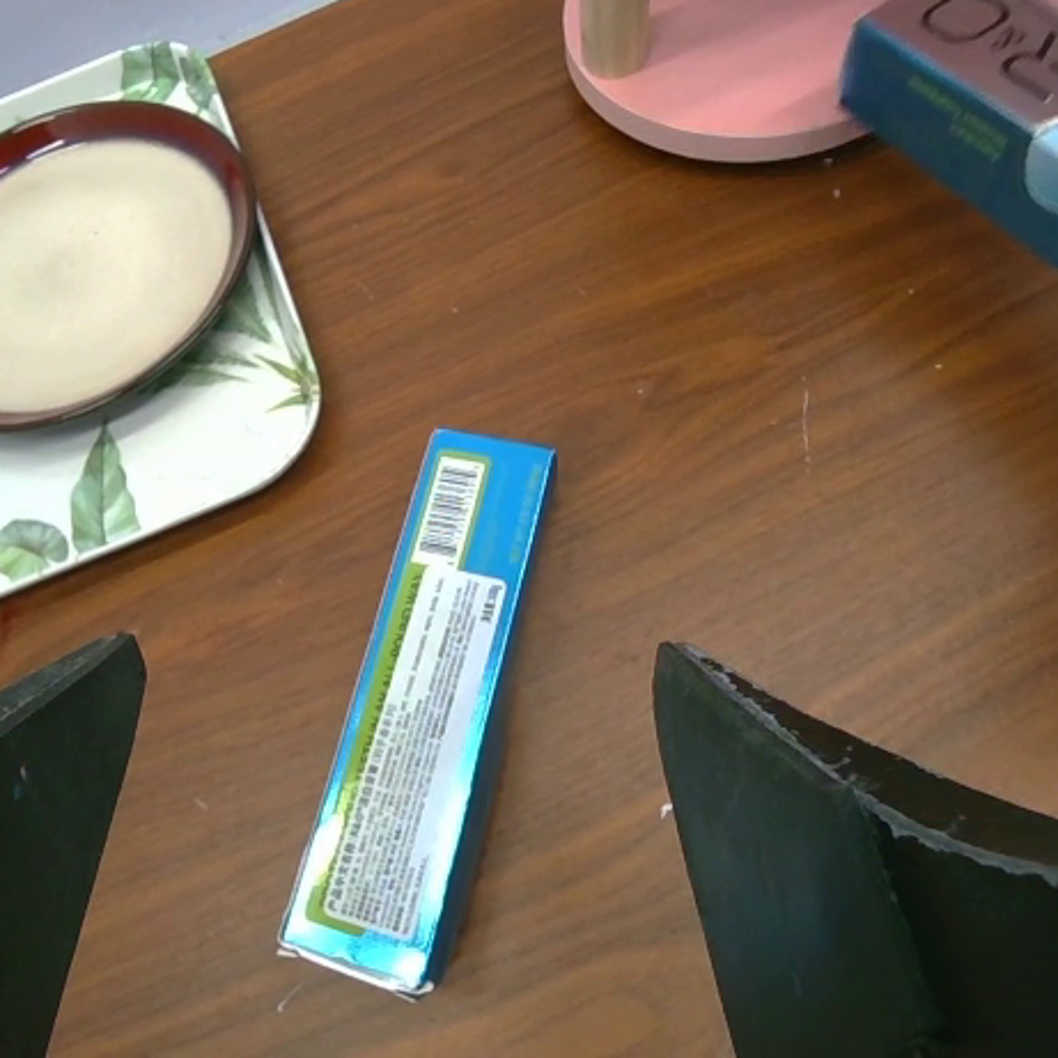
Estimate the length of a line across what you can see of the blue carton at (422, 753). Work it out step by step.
True span: about 18.6 cm
Edge pixels: (355, 976), (517, 443)
Span in the image = sqrt((517 - 355)^2 + (976 - 443)^2) = 557 px
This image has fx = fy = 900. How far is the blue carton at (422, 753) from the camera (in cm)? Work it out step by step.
Distance from the camera = focal length * true span / span in the image = 900 * 18.6 / 557 = 30.1 cm
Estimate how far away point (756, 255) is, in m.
0.395
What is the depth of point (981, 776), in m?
0.296
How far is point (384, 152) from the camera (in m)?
0.462
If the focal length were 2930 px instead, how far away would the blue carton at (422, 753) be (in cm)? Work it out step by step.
Distance from the camera = focal length * true span / span in the image = 2930 * 18.6 / 557 = 97.8 cm
